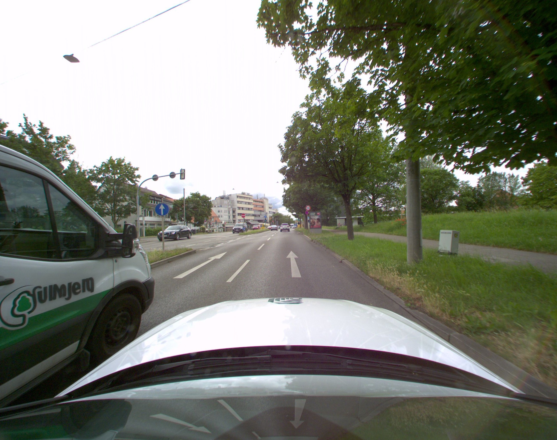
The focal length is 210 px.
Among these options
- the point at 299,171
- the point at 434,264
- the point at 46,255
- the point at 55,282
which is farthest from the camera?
the point at 299,171

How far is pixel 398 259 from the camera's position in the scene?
6418mm

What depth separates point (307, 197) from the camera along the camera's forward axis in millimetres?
27058

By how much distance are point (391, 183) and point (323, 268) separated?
22982 millimetres

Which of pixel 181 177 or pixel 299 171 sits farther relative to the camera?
pixel 181 177

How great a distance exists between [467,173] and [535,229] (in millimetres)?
7270

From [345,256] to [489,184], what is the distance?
188ft

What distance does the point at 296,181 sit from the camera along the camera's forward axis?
14875 mm

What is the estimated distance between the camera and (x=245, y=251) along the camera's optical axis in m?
10.8

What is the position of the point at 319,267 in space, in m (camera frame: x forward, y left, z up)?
(6.73, -1.18, -1.56)

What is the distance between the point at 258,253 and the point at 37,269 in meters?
8.33

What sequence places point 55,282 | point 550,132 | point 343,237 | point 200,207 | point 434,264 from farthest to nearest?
point 200,207 → point 343,237 → point 434,264 → point 550,132 → point 55,282

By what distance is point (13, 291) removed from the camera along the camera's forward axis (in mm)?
1471

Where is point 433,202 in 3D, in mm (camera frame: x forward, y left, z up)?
(42821, -30971, 3359)

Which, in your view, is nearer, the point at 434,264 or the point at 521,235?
the point at 434,264

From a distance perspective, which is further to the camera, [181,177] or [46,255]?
[181,177]

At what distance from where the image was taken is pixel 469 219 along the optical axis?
12303 mm

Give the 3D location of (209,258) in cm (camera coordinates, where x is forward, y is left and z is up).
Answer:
(871, 305, -164)

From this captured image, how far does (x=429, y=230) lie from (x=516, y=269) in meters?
9.47

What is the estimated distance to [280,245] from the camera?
43.3ft

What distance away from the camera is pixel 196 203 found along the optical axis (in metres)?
53.8

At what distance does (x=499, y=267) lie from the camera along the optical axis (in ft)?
15.5

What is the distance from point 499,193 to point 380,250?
6166 cm
